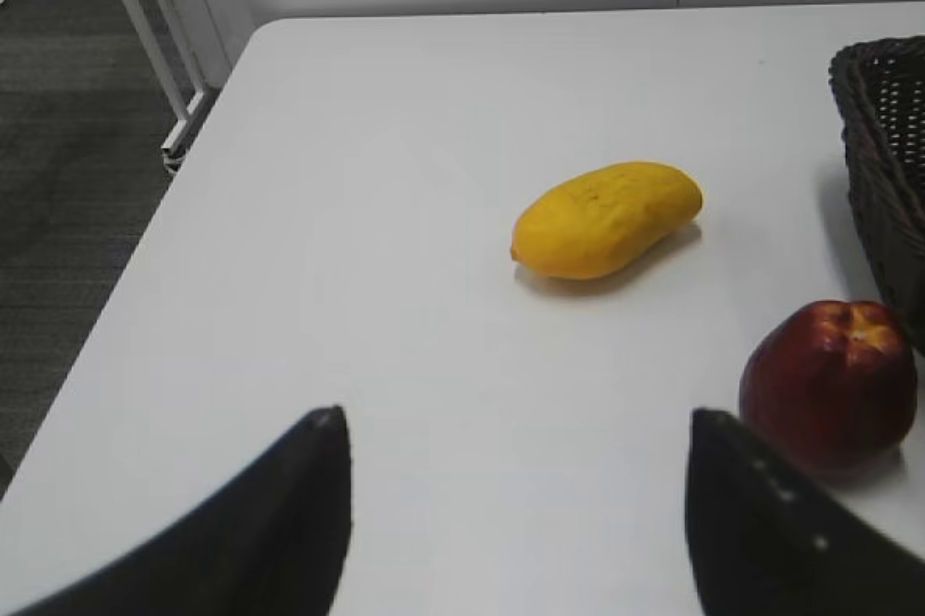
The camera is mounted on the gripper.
**If the robot collected items in top-down order as shown in the photo, which of the mango or the dark red apple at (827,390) would be collected earlier?
A. the mango
B. the dark red apple**
A

**If a sideways scanning beam hits the mango after the dark red apple, is it travelling toward the left or right?
A. left
B. right**
A

**In a mirror-image copy of the picture, is the mango farther right than the dark red apple?
A. no
B. yes**
B

**Is there more horizontal room between the basket at (916,99) and the right edge of the photo than between it and the left edge?
A. no
B. yes**
A

**If you rotated this photo by 180 degrees, would the mango be the lower of the two, compared with the dark red apple?
A. no
B. yes**
B

